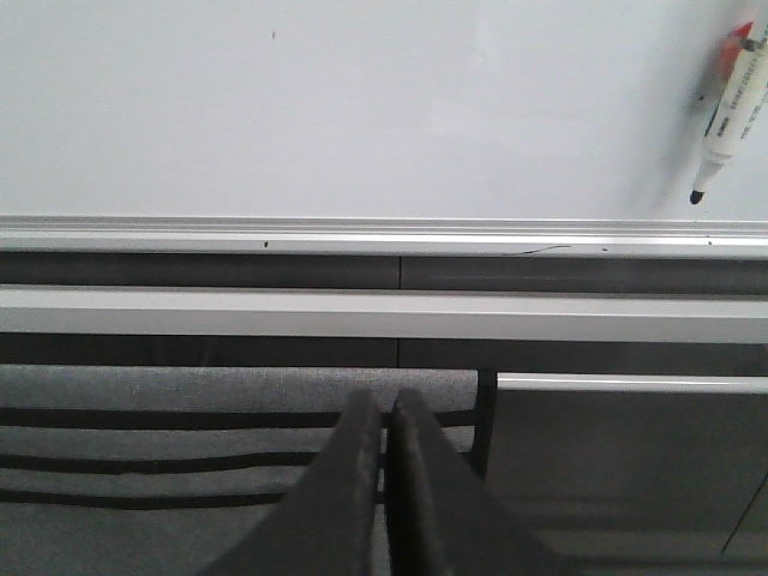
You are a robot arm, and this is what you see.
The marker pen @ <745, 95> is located 0.204 m from the end effector's fingertips.
